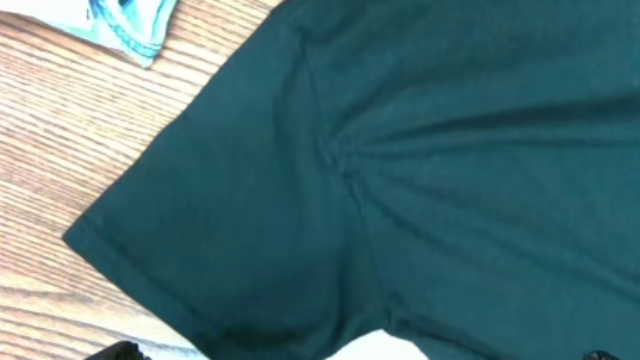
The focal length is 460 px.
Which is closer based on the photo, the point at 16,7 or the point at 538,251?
the point at 16,7

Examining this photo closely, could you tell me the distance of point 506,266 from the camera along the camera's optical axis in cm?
27.9

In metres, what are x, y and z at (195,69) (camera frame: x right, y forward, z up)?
(-0.073, 0.282, 0.065)

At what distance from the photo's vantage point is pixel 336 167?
0.921 ft

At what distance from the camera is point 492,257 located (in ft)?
0.915

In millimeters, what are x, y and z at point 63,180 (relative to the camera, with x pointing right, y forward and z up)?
(-149, 280, -1)

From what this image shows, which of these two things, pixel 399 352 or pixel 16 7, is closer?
pixel 16 7

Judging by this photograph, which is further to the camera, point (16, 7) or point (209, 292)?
point (209, 292)

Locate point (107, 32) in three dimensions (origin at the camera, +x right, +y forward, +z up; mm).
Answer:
(-107, 246, 74)

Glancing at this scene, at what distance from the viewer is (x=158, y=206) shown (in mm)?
279

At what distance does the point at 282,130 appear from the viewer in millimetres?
281

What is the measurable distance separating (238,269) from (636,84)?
0.925 ft

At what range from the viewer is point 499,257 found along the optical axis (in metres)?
0.279

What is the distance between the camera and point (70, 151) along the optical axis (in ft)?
0.921

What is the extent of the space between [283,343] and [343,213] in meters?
0.088

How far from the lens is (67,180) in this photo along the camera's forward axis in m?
0.280

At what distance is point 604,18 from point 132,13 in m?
0.283

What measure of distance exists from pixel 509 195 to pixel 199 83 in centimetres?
20.3

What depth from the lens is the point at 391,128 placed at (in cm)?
28.1

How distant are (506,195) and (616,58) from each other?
117 mm

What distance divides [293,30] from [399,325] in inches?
7.59
